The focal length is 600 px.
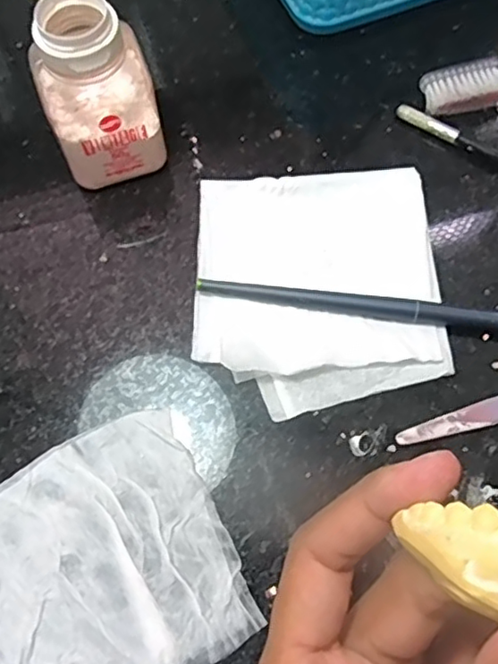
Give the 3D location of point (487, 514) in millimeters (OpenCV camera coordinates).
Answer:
(55, 42, 137)

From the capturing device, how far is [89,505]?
0.210 meters

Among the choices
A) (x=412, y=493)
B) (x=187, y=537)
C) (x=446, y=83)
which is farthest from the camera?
(x=446, y=83)

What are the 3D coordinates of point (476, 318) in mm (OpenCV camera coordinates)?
(86, -5, 229)

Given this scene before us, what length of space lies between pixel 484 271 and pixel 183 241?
0.403 ft

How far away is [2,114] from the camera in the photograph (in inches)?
10.81

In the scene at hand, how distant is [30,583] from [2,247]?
0.133 m

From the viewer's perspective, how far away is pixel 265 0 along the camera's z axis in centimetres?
30.0

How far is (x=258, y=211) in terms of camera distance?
0.243m

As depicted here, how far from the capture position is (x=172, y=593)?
19.9 centimetres

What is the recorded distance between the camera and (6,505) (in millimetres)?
210

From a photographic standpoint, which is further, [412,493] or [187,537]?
[187,537]

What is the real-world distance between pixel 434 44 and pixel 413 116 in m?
0.048

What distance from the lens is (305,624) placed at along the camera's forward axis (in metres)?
0.152

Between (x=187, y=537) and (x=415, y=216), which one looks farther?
(x=415, y=216)

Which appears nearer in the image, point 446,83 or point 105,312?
point 105,312

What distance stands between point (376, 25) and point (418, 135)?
6.4 centimetres

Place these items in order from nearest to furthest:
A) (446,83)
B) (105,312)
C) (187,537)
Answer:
(187,537) < (105,312) < (446,83)

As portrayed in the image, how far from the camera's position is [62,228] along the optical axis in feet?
0.828

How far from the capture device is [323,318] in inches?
9.22

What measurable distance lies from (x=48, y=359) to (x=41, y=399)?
1.6 centimetres

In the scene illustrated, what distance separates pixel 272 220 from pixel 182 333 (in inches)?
2.29

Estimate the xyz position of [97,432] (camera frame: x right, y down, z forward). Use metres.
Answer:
(-0.057, 0.037, 0.220)
